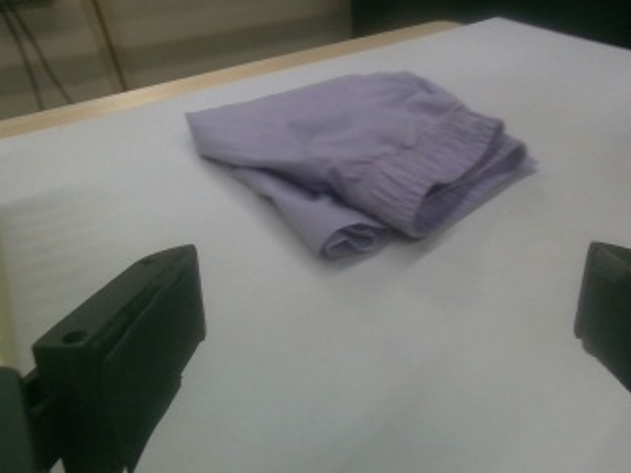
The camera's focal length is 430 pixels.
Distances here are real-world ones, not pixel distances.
How far off is the spot at <428, 446> from the spot at <156, 452>? -> ~100 millimeters
How far off is the spot at <119, 405> from the spot at <578, 243>? -> ~243 millimeters
How far off is the spot at <588, 109> from the spot at <60, 66>? -> ~1331 millimeters
